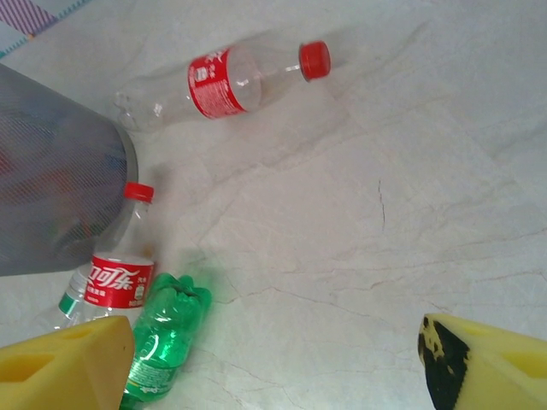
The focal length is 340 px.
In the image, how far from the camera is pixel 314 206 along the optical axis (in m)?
0.30

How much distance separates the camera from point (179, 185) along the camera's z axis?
1.258 feet

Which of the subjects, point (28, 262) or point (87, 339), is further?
point (28, 262)

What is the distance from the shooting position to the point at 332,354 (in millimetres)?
277

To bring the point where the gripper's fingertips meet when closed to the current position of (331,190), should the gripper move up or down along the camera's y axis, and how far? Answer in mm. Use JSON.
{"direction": "up", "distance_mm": 49}

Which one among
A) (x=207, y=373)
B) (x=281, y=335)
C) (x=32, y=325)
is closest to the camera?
(x=281, y=335)

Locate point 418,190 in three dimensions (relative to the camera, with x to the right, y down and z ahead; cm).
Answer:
(11.8, -1.2, 26.6)

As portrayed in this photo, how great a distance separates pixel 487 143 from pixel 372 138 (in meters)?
0.09

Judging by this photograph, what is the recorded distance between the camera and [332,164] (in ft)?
0.99

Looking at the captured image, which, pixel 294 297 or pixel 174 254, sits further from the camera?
pixel 174 254

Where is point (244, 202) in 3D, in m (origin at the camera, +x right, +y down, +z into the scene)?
(-0.025, -0.004, 0.339)

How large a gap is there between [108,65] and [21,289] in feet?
1.17

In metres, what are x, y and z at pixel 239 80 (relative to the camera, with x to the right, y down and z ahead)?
(-0.027, -0.113, 0.303)

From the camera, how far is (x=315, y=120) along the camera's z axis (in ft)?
1.04

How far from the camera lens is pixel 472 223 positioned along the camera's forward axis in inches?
9.67

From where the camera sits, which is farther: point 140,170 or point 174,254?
point 140,170

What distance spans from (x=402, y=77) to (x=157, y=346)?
31.7cm

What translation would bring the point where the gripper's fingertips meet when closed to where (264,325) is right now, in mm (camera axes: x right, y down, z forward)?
(-6, 75, 216)

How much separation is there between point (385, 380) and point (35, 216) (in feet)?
1.15

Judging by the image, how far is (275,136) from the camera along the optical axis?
1.096 feet

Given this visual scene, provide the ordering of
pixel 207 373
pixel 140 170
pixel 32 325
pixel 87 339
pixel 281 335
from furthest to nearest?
pixel 32 325 → pixel 140 170 → pixel 207 373 → pixel 281 335 → pixel 87 339

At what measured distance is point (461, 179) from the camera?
0.830 ft

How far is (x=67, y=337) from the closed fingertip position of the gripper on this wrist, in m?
0.05

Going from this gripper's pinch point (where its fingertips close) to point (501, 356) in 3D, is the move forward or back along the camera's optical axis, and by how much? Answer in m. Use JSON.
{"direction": "back", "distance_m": 0.026}

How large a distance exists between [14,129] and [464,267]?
394mm

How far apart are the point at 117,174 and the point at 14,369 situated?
0.36 m

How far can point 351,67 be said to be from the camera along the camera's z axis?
12.12 inches
